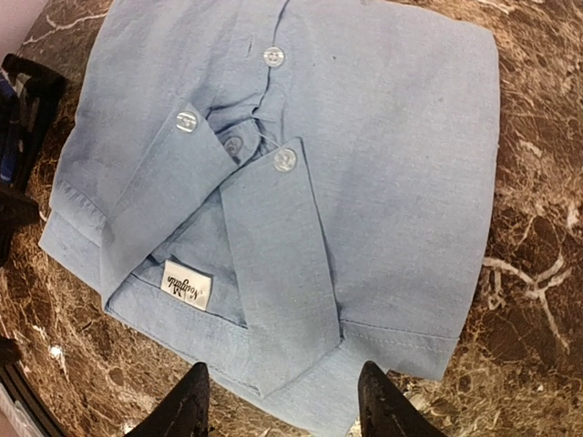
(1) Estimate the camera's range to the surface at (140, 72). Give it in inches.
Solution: 7.0 inches
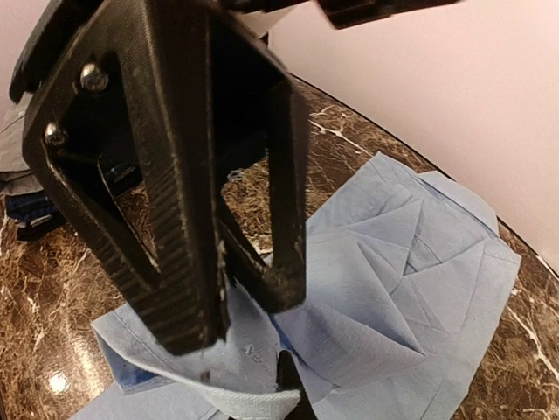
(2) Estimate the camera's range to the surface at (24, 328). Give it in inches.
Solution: 10.0 inches
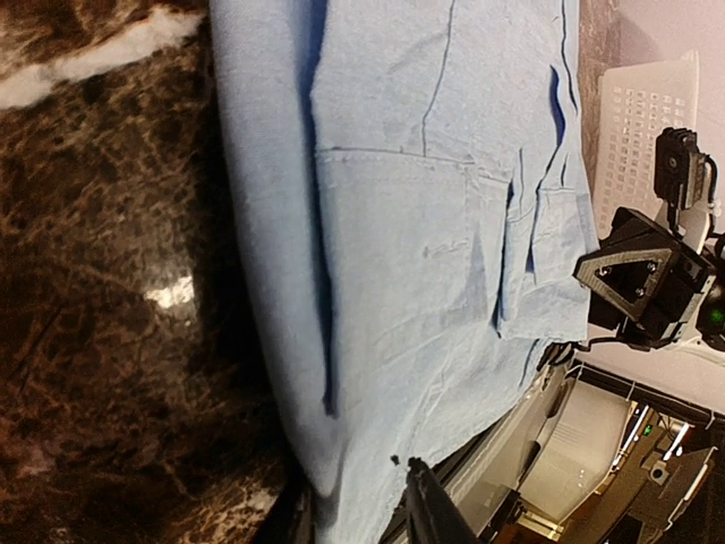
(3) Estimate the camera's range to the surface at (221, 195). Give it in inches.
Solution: 2.8 inches
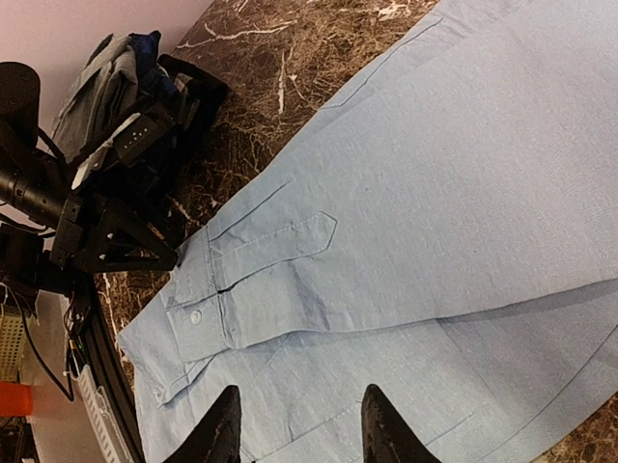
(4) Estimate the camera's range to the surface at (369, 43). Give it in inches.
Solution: 9.8 inches
